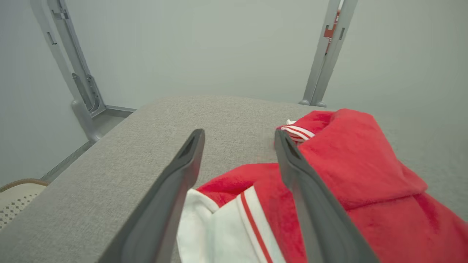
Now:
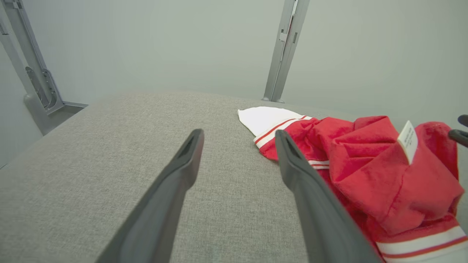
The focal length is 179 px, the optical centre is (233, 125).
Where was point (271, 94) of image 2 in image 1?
[311, 96]
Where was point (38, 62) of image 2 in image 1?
[83, 68]
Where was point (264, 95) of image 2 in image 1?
[304, 98]
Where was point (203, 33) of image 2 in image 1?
[239, 34]
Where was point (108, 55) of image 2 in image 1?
[146, 61]
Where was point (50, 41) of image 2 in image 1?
[93, 49]
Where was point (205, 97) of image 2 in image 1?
[247, 104]
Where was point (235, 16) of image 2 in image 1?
[275, 14]
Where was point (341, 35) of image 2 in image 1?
[397, 30]
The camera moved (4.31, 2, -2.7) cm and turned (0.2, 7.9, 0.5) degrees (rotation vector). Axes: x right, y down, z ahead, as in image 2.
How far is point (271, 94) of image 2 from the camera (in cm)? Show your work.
Match in image 1: (311, 96)
Lens distortion: small
Without the rotation = (311, 96) rotated by (-0.2, -7.9, -0.5) degrees = (283, 97)
Parallax in x = 283 − 271 = 12 px
Pixels from centre = 283 − 233 = 50 px
Depth = (focal length × move right − pixels from centre × move ahead) ÷ parallax = (179 × 4.31 − 50 × (-2.7)) ÷ 12 = (771.49 − (-135)) ÷ 12 = 906.49 ÷ 12 = 75.5 cm
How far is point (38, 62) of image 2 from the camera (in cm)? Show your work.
Match in image 1: (83, 68)
Lens distortion: too large to triangulate
Estimated depth ≈ 73.7 cm
